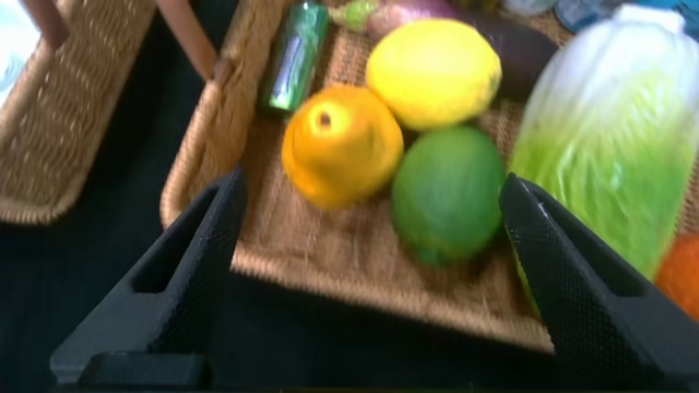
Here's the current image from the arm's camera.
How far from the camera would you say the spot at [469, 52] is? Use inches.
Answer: around 7.5 inches
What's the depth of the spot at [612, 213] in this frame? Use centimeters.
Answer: around 16.0 centimeters
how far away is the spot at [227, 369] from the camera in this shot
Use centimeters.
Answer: around 21.1 centimeters
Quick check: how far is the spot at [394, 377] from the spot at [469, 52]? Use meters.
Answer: around 0.194 meters
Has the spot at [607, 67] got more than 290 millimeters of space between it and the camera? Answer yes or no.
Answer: no
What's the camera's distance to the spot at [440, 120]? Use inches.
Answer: around 8.0 inches
